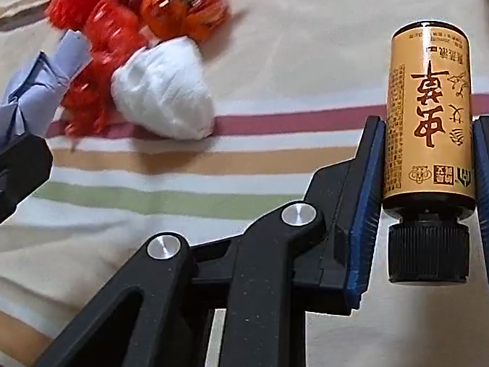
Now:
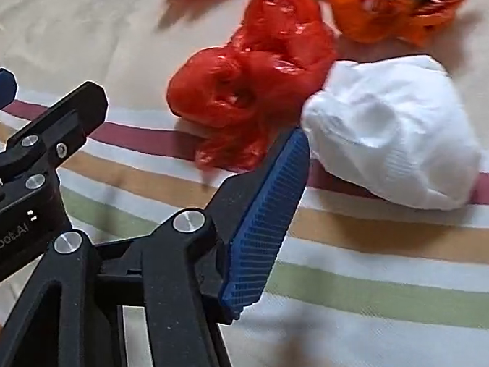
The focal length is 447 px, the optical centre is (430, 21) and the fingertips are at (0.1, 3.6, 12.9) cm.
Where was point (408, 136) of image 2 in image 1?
[154, 83]
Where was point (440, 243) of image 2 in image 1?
[193, 163]
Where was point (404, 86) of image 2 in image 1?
[160, 55]
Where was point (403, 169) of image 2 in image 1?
[152, 105]
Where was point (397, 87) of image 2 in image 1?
[156, 57]
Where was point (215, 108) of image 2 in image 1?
[73, 93]
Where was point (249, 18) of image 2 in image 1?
[89, 32]
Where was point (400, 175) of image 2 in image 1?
[151, 109]
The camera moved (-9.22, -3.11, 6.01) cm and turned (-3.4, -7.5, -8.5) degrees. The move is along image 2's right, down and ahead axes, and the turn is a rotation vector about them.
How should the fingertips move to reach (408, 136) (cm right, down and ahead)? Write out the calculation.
Same point in image 1: (154, 83)
Lens distortion: too large to triangulate
Depth ≈ 11.9 cm
Right of the camera = (x − centre x) × depth / focal length = (408 − 430) × 11.9 / 447 = -0.6 cm
Down from the camera = (y − centre y) × depth / focal length = (136 − 21) × 11.9 / 447 = 3.1 cm
Offset = (right, down, depth) − fingertips = (-0.6, 3.1, 11.9) − (0.1, 3.6, 12.9) = (-0.7, -0.5, -1.0) cm
Between the fingers? yes
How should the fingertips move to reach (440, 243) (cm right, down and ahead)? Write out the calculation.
Same point in image 1: (193, 163)
Lens distortion: too large to triangulate
Depth ≈ 12.7 cm
Right of the camera ≈ 0.3 cm
Down from the camera ≈ 6.9 cm
Offset = (right, down, depth) − fingertips = (0.3, 6.9, 12.7) − (0.1, 3.6, 12.9) = (0.2, 3.3, -0.2) cm
Between the fingers? no
